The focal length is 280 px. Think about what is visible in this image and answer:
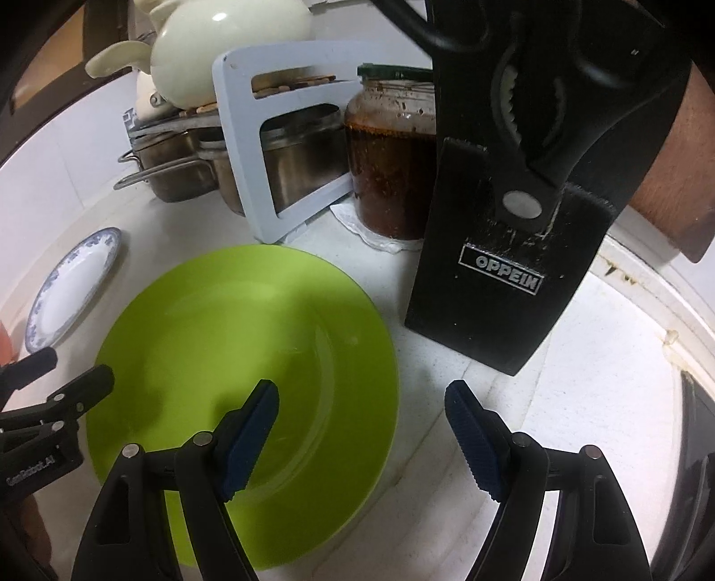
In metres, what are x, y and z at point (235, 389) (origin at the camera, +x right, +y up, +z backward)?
(-0.073, -0.047, -0.142)

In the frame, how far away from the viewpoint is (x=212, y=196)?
296mm

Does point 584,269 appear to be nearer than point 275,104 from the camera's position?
Yes

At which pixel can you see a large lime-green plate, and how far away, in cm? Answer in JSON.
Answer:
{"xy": [223, 322], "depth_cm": 17.1}

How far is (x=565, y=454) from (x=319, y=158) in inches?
9.87

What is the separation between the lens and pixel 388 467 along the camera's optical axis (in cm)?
12.1

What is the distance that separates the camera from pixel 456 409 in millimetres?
99

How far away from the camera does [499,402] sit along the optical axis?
140 mm

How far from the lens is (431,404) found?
142mm

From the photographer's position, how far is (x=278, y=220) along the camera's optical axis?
20.1cm

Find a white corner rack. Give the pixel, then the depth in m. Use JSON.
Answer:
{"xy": [250, 148], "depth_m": 0.144}

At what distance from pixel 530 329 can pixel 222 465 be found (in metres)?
0.143

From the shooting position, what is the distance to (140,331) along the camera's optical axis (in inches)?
6.06

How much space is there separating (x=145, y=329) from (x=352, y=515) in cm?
18.3

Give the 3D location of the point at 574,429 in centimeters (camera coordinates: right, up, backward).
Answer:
(13.5, -7.7, -12.2)

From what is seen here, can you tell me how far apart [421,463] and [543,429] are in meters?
0.078

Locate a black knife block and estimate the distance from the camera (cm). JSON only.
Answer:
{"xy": [500, 267], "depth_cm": 11.2}

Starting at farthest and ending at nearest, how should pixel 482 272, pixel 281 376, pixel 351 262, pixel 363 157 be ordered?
pixel 351 262 → pixel 363 157 → pixel 281 376 → pixel 482 272

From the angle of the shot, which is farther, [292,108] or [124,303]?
[124,303]

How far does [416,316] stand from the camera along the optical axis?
159mm

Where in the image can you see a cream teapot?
(223, 40)
